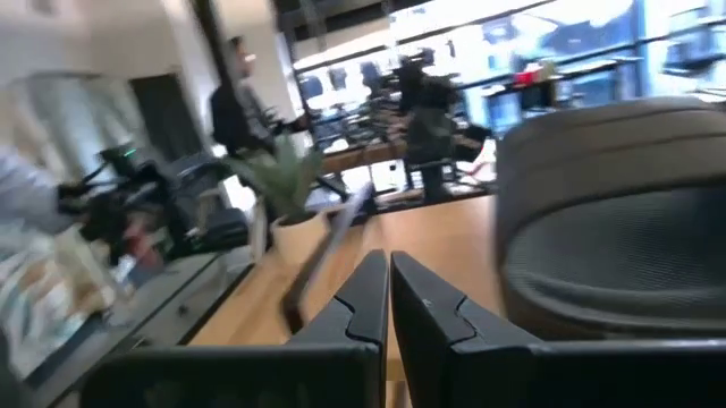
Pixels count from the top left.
Tell me the distance from the camera to the spot at pixel (368,26). In metres, please. Number only.
3.93

Checking: how far is the spot at pixel (182,94) from my camera right now? In metres, please. Number only.
3.46

What distance separates the spot at pixel (20,103) from the camera? In metres, please. Number only.
2.49

Could you check if the spot at pixel (264,58) is closer to the camera than 7 m? (Y/N)
Y

